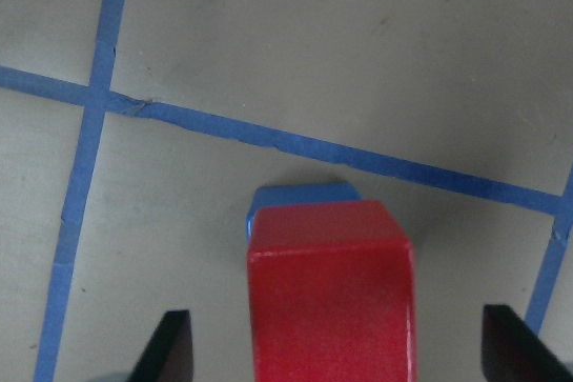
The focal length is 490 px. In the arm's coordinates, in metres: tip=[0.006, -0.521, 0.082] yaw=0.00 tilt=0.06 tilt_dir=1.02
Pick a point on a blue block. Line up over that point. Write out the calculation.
Blue block: at (322, 193)
Spot straight below the gripper: (333, 319)
Offset right in the picture ≈ 0.002 m
Offset up in the picture ≈ 0.031 m
Picture right, in the arm's axes = (cos(yaw), sin(yaw)) = (cos(0.00), sin(0.00)) = (1.000, 0.000)
Picture up, in the arm's axes = (-sin(yaw), cos(yaw)) = (0.000, 1.000)
Move = offset right · picture right + offset up · picture up = 0.002 · (1.000, 0.000) + 0.031 · (0.000, 1.000) = (0.002, 0.031) m
Goal = tip + move = (0.006, -0.521) + (0.002, 0.031) = (0.008, -0.490) m
Length of the move = √(0.002² + 0.031²) = 0.031 m
Lined up already (within 0.02 m)? 0.031 ≥ 0.02, so no
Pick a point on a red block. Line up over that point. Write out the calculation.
Red block: at (331, 298)
Spot straight below the gripper: (333, 319)
Offset right in the picture ≈ -0.002 m
Offset up in the picture ≈ 0.013 m
Picture right, in the arm's axes = (cos(yaw), sin(yaw)) = (cos(0.00), sin(0.00)) = (1.000, 0.000)
Picture up, in the arm's axes = (-sin(yaw), cos(yaw)) = (0.000, 1.000)
Move = offset right · picture right + offset up · picture up = -0.002 · (1.000, 0.000) + 0.013 · (0.000, 1.000) = (-0.002, 0.013) m
Goal = tip + move = (0.006, -0.521) + (-0.002, 0.013) = (0.004, -0.508) m
Length of the move = √((-0.002)² + 0.013²) = 0.013 m
Lined up already (within 0.02 m)? 0.013 < 0.02, so yes
